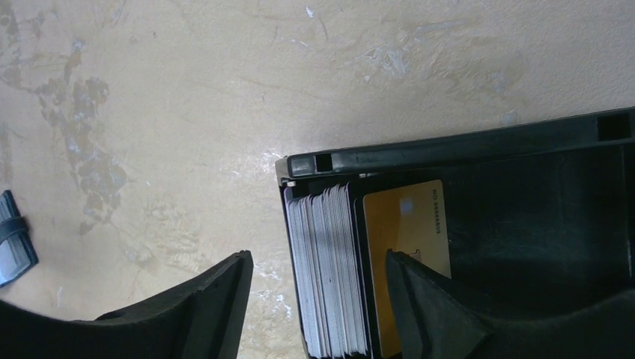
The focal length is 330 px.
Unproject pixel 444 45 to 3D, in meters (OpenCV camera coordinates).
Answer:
(0.065, -0.075, 0.174)

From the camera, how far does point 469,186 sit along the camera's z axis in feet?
0.57

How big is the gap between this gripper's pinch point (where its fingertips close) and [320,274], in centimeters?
1.8

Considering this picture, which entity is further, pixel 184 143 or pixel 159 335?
pixel 184 143

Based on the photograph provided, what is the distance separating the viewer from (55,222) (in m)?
0.38

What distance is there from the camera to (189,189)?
0.897 ft

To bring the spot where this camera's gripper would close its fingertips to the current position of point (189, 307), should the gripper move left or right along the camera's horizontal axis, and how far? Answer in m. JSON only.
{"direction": "left", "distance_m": 0.030}

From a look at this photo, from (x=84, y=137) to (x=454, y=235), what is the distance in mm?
359

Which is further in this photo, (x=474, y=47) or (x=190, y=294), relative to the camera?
(x=474, y=47)

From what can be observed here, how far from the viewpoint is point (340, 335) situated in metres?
0.15

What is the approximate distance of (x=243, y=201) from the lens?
0.25 metres

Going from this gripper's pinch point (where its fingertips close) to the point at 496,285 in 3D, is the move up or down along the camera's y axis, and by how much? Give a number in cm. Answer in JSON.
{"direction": "down", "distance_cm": 3.0}

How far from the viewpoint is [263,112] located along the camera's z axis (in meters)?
0.23

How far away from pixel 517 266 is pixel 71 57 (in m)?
0.42

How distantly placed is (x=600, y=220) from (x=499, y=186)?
4.6 centimetres

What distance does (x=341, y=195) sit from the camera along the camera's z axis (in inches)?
5.60

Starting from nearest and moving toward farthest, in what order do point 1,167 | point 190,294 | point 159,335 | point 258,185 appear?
1. point 159,335
2. point 190,294
3. point 258,185
4. point 1,167

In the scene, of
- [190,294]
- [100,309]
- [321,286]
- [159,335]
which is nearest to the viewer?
[159,335]

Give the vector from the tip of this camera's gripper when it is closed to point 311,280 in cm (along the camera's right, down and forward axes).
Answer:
(-0.4, 2.0, 0.9)

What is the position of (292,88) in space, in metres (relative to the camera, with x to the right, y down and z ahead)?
(-0.021, -0.064, 0.217)

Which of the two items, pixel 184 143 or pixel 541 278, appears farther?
pixel 184 143

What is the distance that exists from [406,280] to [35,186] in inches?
18.47

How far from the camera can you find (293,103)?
8.61 inches

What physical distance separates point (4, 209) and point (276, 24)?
0.45 m

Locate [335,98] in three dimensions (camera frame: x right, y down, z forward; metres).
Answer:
(0.008, -0.054, 0.205)

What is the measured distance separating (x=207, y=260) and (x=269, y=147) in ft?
0.39

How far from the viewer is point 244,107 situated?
237 millimetres
